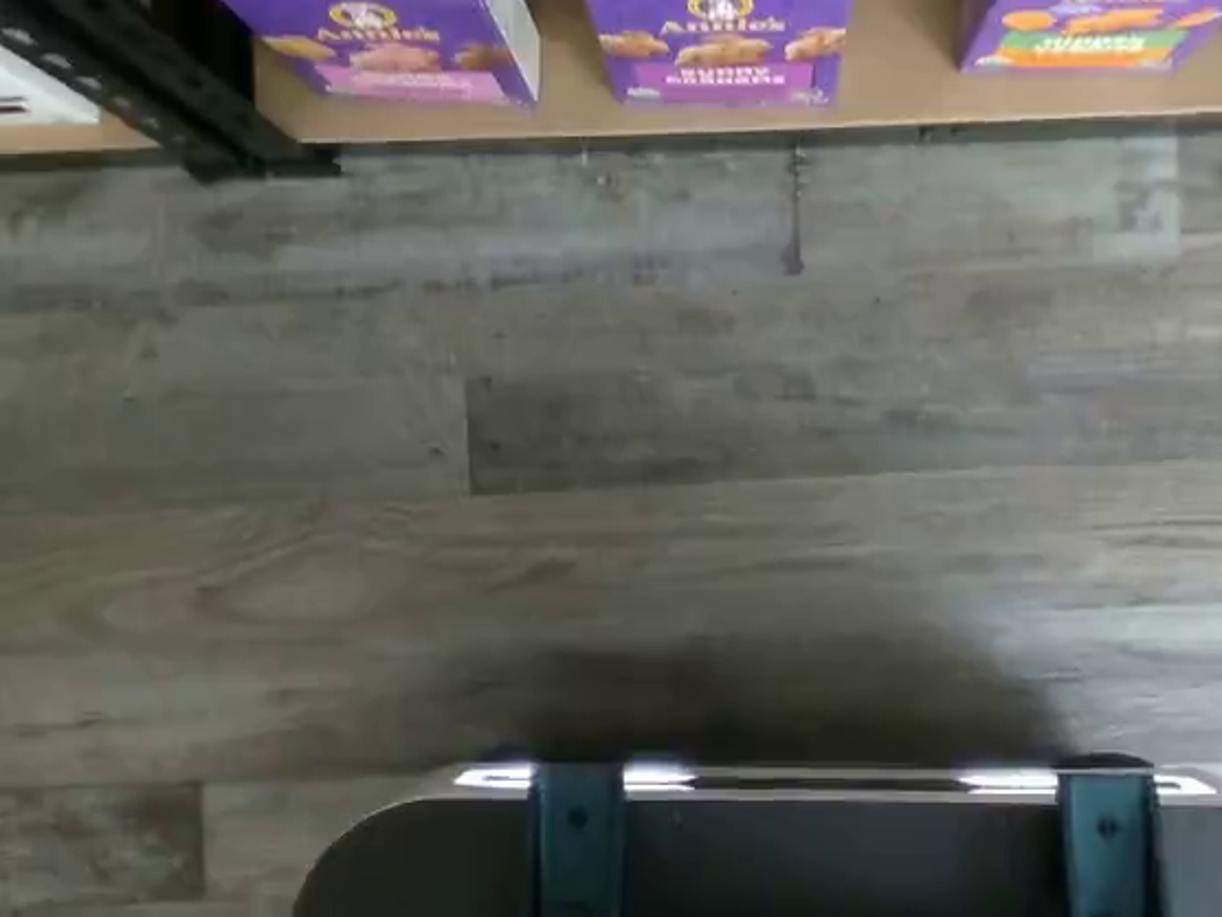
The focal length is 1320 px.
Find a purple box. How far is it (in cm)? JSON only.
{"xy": [715, 53], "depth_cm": 76.0}
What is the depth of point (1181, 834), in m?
0.61
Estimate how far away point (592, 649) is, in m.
0.94
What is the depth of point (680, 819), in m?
0.62
